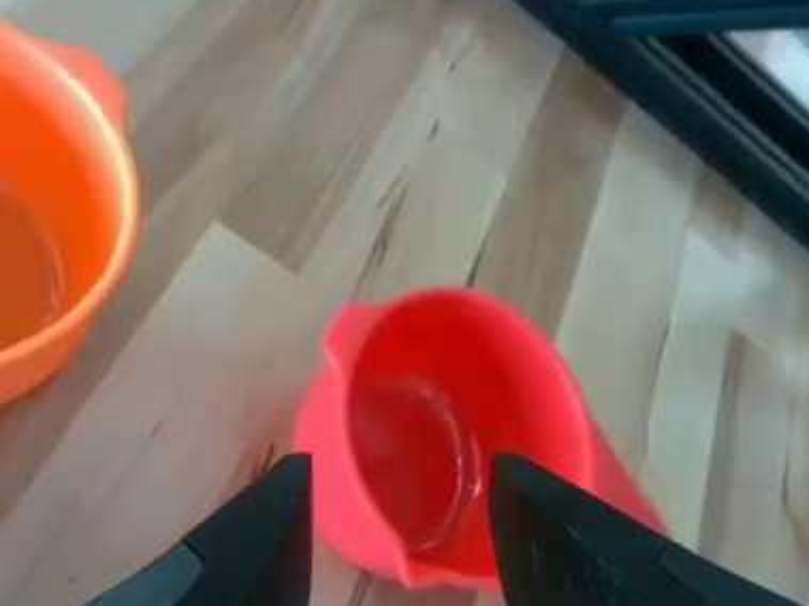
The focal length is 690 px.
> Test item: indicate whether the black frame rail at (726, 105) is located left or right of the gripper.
right
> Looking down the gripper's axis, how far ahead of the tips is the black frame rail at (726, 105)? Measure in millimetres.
282
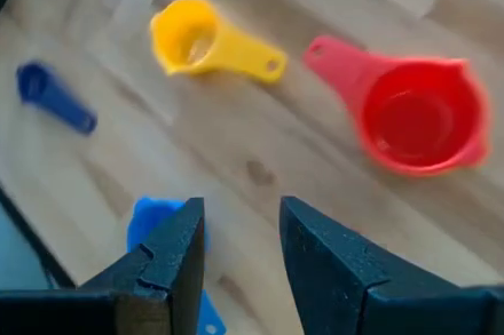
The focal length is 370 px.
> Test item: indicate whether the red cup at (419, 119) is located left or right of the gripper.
right
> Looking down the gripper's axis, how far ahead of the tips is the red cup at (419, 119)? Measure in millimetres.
200
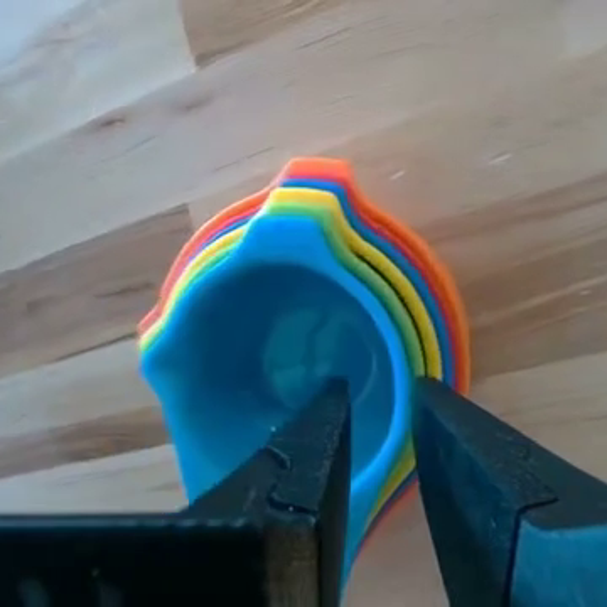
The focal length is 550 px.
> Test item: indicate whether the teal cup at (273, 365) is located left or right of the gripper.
left
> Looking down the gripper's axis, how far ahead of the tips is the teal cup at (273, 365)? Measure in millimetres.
44
